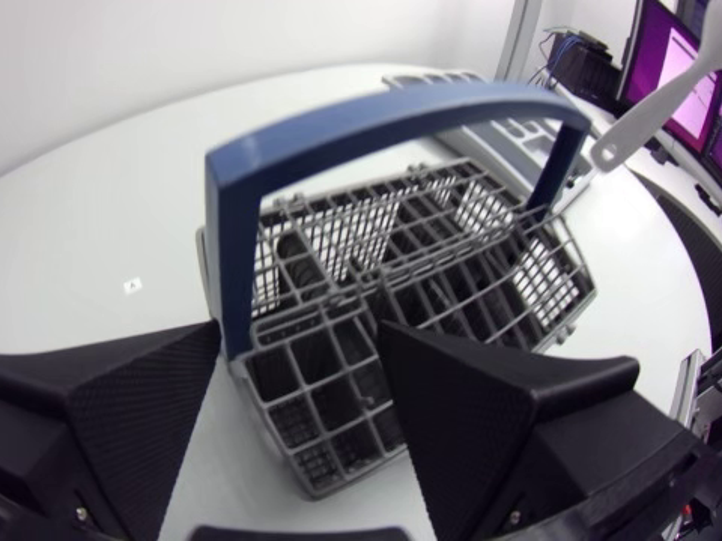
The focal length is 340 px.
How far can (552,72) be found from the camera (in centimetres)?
104.8

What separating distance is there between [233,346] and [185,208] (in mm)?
278

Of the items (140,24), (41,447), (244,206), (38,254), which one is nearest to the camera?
(41,447)

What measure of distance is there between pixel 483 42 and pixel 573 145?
1.145 metres

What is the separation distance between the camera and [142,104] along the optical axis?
45.8cm

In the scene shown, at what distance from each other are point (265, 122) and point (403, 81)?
0.263 metres

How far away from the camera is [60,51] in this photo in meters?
0.280

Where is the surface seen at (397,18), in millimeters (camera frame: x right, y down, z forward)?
(125, -631, 695)

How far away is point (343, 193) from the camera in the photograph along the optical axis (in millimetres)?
200

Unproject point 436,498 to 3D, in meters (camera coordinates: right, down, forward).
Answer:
(0.022, 0.058, 0.073)

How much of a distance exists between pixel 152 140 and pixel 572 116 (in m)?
0.508

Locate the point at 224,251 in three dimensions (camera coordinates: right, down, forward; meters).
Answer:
(-0.035, -0.005, 0.082)

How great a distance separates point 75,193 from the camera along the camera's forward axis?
0.320 meters

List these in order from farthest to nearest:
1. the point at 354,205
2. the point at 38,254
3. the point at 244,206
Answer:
the point at 38,254 > the point at 354,205 > the point at 244,206

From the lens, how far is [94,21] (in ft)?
0.946

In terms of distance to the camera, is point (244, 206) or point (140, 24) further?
point (140, 24)

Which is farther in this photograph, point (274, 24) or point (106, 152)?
point (274, 24)

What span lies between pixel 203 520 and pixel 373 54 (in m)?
0.926

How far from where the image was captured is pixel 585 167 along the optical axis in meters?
0.543

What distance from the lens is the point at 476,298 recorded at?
0.588 feet

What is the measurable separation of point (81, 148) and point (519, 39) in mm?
1039

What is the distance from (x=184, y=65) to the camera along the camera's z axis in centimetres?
46.3

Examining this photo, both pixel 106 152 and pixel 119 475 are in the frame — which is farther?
pixel 106 152
